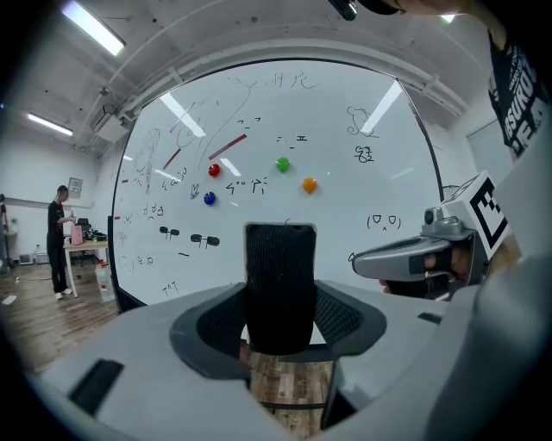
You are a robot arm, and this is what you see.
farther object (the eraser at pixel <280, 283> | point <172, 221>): point <172, 221>
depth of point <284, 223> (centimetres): 26.0
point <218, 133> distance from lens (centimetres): 28.8
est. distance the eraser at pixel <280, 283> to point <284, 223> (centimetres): 18.5
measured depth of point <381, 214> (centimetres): 24.0
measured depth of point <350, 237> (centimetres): 24.5
